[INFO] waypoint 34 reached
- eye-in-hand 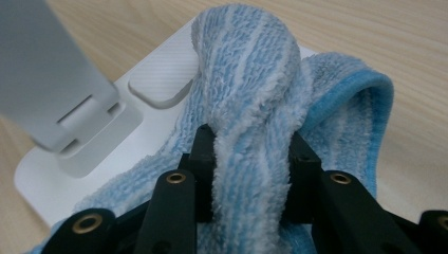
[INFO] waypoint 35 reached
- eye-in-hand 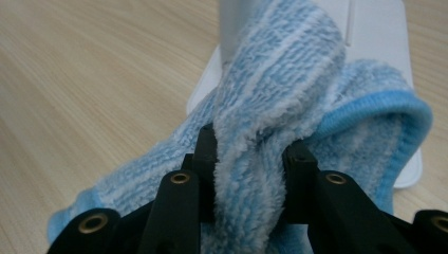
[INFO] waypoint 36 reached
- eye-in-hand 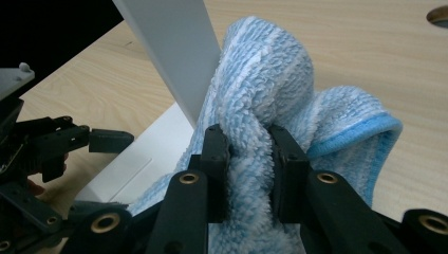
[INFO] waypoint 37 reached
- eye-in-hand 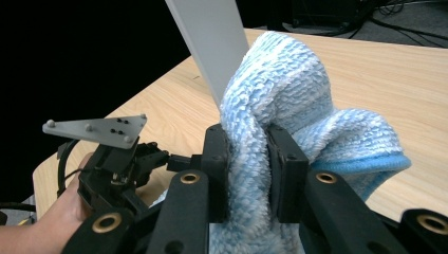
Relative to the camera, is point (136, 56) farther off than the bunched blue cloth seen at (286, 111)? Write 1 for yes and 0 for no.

1

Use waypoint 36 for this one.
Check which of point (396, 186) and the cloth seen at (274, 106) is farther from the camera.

point (396, 186)

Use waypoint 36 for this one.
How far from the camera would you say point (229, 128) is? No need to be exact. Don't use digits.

eight centimetres

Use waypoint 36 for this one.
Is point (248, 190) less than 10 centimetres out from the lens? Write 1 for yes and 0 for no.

1

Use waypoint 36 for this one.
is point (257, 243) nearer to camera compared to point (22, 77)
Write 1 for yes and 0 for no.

1

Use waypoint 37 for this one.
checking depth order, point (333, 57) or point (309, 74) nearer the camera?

point (309, 74)

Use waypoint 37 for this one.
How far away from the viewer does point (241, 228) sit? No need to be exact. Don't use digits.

eight centimetres

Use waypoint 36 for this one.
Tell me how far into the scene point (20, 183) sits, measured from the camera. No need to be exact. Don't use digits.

sixteen centimetres

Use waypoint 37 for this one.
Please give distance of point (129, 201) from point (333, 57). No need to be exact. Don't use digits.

thirty-nine centimetres

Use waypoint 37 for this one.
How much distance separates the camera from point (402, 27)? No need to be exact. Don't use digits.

one hundred forty-two centimetres

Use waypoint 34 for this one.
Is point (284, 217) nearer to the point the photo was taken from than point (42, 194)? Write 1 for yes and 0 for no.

1

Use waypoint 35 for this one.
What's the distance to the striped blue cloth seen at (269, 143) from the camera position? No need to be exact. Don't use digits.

eight centimetres

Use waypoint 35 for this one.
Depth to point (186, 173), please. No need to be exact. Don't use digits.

seven centimetres

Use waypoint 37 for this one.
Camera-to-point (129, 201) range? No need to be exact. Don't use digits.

twenty-three centimetres

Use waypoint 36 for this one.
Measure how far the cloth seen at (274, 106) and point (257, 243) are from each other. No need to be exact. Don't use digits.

five centimetres

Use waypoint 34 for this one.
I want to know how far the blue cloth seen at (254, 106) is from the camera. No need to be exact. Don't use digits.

seven centimetres

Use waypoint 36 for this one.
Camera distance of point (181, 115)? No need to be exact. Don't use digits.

twenty-four centimetres

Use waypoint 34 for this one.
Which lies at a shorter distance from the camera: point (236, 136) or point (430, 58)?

point (236, 136)

